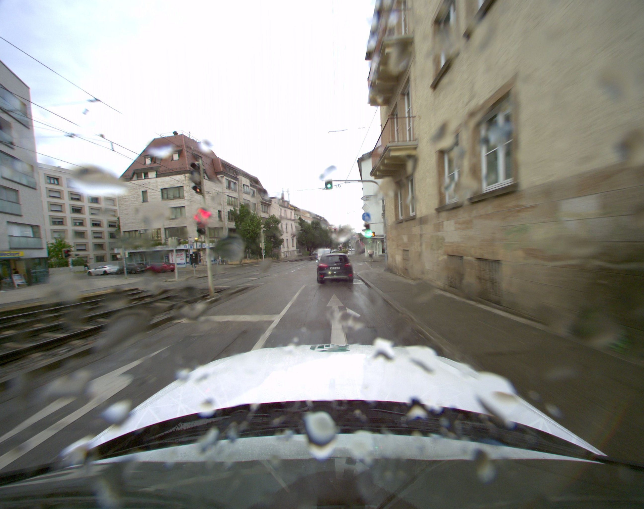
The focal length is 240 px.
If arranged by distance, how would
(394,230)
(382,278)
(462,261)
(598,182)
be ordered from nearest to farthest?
(598,182) < (462,261) < (382,278) < (394,230)

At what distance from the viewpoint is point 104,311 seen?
822 cm

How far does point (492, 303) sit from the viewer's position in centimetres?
528

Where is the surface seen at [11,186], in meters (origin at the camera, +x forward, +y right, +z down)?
(20.38, -26.67, -5.56)

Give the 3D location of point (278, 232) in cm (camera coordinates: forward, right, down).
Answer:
(5541, -1099, -463)

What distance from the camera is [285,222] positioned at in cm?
6688

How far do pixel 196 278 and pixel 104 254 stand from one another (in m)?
59.3

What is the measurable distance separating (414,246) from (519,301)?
5653 mm

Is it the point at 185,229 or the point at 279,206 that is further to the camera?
the point at 279,206

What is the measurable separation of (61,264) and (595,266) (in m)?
67.2

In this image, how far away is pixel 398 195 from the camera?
12.6 metres

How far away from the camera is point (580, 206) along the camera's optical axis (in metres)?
3.34

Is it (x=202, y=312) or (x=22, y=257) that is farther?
(x=22, y=257)

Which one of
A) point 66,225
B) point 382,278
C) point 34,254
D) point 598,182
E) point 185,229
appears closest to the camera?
point 598,182

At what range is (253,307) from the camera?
22.8 feet

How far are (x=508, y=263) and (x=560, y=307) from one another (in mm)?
1203

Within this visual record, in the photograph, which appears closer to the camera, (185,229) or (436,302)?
(436,302)

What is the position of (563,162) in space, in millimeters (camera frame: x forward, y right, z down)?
(3536, 3473, -1313)

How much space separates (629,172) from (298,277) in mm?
14134

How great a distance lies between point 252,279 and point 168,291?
16.2ft

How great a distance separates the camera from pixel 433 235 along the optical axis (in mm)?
8133

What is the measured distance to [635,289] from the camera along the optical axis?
2.78 metres

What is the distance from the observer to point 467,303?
571 centimetres
